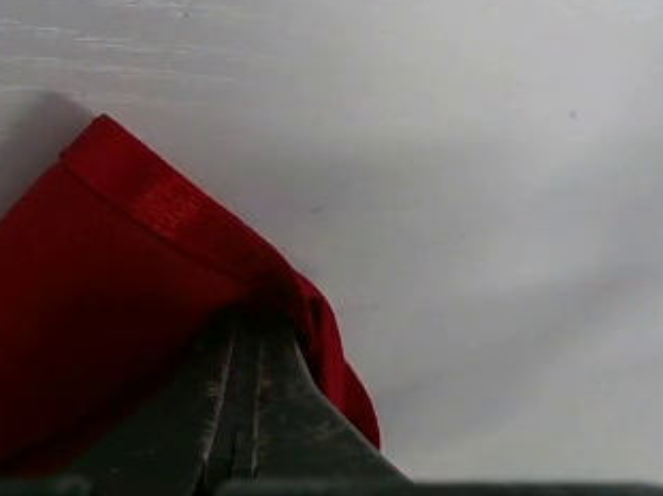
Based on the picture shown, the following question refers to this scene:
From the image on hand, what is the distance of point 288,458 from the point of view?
8.3 cm

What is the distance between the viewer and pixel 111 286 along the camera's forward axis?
0.413 ft

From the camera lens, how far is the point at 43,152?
112 millimetres

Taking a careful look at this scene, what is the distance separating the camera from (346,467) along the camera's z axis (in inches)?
3.19

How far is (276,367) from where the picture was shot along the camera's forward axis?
11.4cm

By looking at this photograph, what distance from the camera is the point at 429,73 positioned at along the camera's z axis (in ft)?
0.49

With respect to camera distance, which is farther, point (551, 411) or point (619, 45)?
point (551, 411)

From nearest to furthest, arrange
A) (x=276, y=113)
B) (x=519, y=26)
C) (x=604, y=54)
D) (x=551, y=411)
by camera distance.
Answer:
(x=276, y=113)
(x=519, y=26)
(x=604, y=54)
(x=551, y=411)

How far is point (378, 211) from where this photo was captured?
0.16 meters

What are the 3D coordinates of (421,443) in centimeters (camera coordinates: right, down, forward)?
(2.4, 5.2, 22.6)

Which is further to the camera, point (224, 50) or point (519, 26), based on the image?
point (519, 26)

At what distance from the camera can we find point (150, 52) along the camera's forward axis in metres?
0.11

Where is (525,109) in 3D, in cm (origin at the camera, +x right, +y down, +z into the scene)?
(4.0, -2.9, 17.4)

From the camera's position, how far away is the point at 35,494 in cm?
3.4

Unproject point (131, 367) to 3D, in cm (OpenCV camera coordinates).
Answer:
(-3.3, 2.0, 13.7)

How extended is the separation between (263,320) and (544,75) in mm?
79

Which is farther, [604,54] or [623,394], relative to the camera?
[623,394]

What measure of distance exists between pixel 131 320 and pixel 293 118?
0.04 m

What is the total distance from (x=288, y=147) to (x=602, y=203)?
10.7 cm

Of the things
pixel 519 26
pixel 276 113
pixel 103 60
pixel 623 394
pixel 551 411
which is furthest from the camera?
pixel 623 394

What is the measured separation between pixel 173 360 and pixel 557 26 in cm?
9.8

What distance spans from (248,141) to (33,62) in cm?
3.9

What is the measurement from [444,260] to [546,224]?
0.03 m
